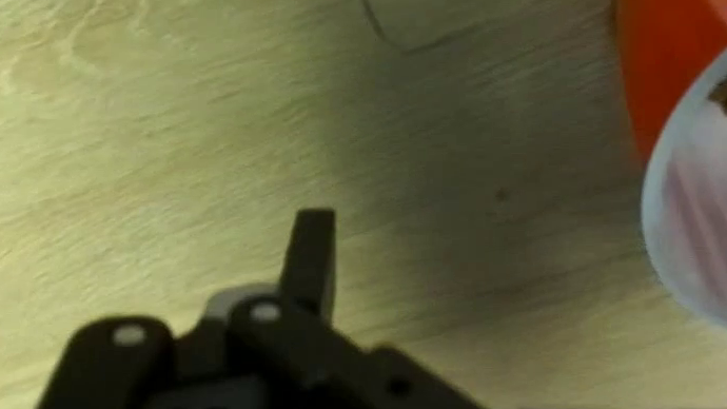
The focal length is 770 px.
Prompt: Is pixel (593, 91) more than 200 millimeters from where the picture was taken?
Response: yes

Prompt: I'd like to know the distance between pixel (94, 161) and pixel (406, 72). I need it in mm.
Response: 126 millimeters

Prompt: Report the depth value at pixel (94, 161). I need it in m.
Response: 0.301 meters

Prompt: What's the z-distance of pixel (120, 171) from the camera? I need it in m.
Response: 0.303 meters

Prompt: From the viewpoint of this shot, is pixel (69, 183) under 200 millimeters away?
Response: no

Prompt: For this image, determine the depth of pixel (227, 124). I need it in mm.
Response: 289 millimeters

